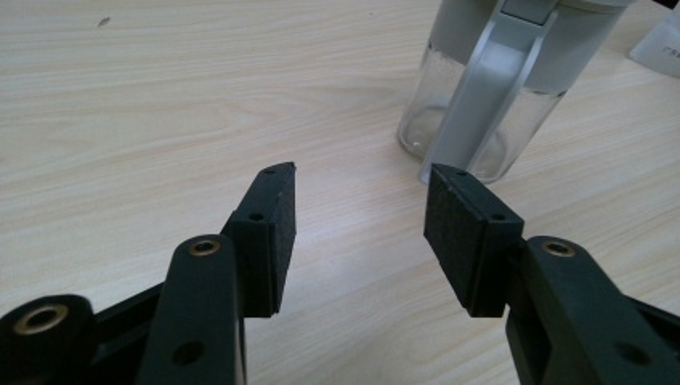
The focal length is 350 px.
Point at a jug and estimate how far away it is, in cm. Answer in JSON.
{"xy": [514, 89], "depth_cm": 13.4}
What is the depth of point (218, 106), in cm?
22.7
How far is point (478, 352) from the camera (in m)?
0.150
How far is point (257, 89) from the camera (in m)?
0.245
